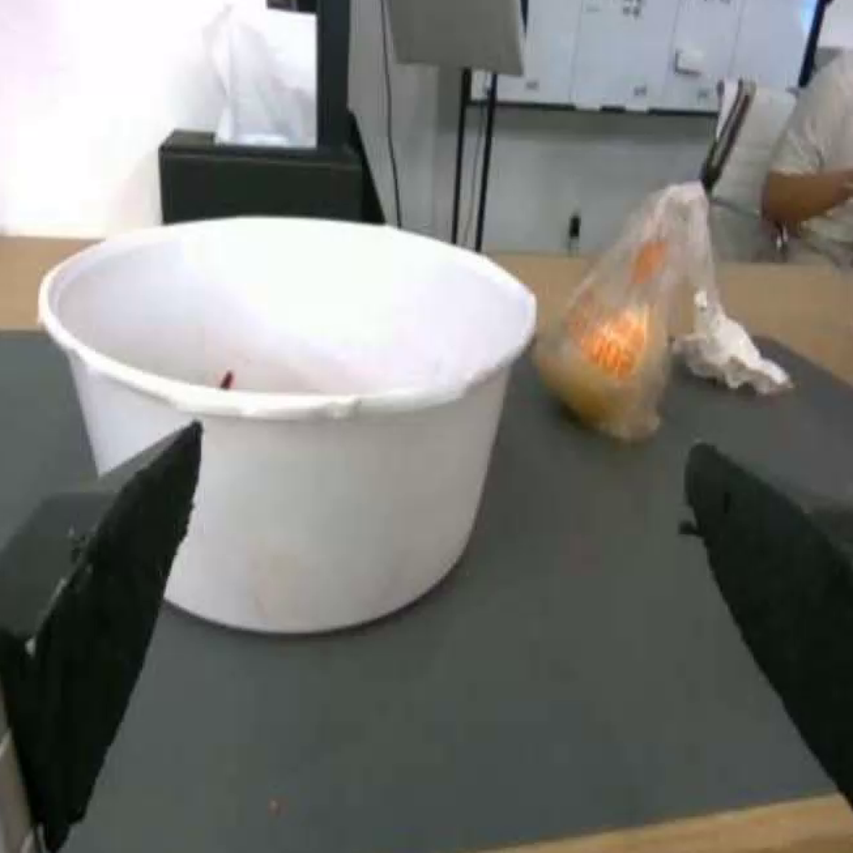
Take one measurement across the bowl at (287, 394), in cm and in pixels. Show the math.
Real size ≈ 22.2 cm
Endpoints: (287, 218), (287, 632)
Size in pixels = 632 − 218 = 414 px
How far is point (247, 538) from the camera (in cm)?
25.6
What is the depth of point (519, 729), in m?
0.248
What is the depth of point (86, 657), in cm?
8.7
